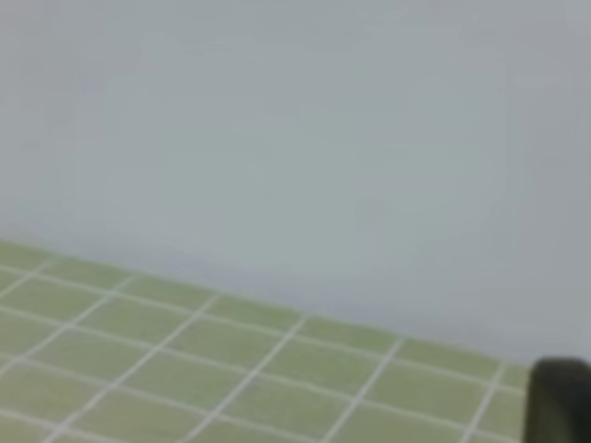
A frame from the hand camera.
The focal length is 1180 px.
Q1. How far away from the viewer does pixel (x=285, y=170) sit? (Unit: inches) Digits only.
A1. 22.0

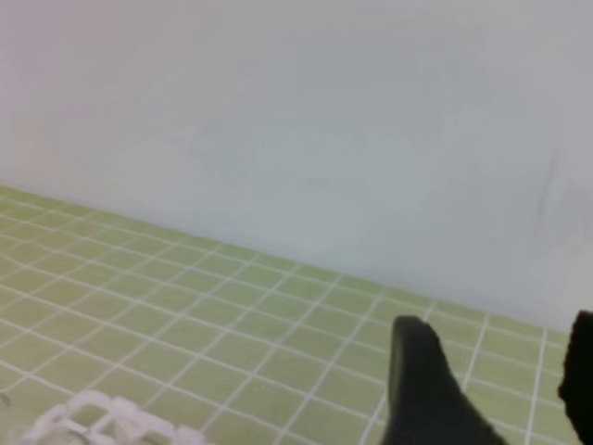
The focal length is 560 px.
Q2. How far away from the viewer does pixel (x=511, y=389) sit? (Unit: inches) Digits only.
A2. 16.3

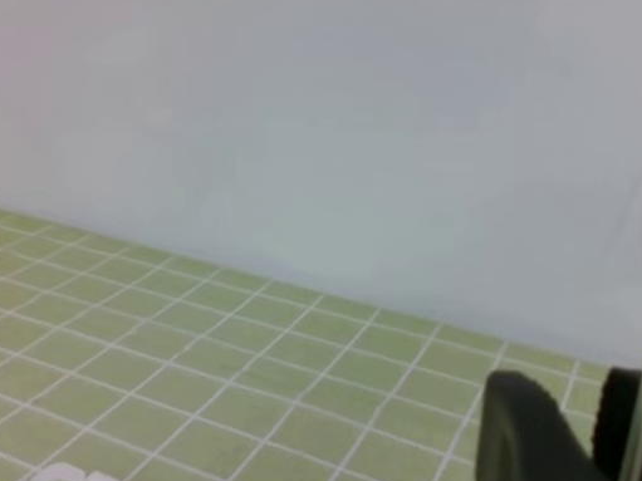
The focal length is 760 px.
Q3. How far away from the viewer does pixel (x=617, y=191) sit? (Unit: inches) Digits only.
A3. 19.5

